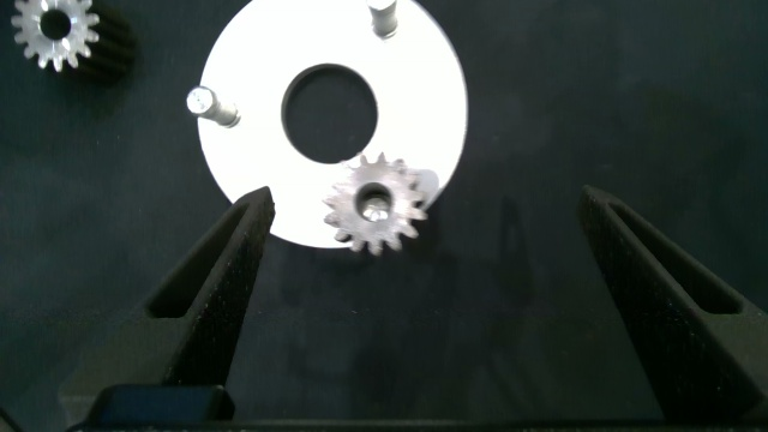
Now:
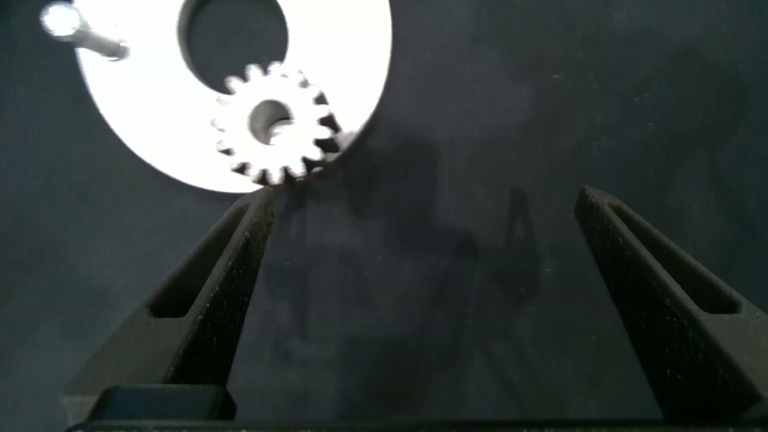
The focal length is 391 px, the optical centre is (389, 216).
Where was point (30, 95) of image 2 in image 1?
[151, 149]
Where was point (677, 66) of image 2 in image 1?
[713, 163]
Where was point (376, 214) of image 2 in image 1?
[436, 272]
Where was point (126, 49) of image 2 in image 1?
[239, 119]
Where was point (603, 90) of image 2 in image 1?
[646, 180]
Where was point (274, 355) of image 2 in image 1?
[332, 392]
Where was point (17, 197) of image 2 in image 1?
[127, 233]
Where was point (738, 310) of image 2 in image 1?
on the gripper
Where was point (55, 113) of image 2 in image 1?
[169, 165]
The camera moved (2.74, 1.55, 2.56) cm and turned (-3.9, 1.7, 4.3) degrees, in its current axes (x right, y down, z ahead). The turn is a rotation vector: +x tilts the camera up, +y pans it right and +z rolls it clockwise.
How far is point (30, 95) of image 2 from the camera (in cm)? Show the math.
In image 1: (151, 149)
Lens distortion: small
With the camera's turn undone = (151, 149) rotated by (3.9, -1.7, -4.3) degrees = (126, 139)
Shift in x = 126 - 30 = 96 px
Pixels from centre = 126 - 389 = -263 px
Depth = (focal length * move right - pixels from centre * move ahead) / shift = (391 * 2.74 - (-263) * 2.56) / 96 = (1071.34 - (-673.28)) / 96 = 1744.62 / 96 = 18.2 cm
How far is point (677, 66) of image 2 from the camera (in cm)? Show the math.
In image 1: (713, 163)
Lens distortion: small
With the camera's turn undone = (713, 163) rotated by (3.9, -1.7, -4.3) degrees = (692, 114)
Shift in y = 114 - 66 = 48 px
Pixels from centre = 114 - 216 = -102 px
Depth = (focal length * move down - pixels from centre * move ahead) / shift = (391 * 1.55 - (-102) * 2.56) / 48 = (606.05 - (-261.12)) / 48 = 867.17 / 48 = 18.1 cm
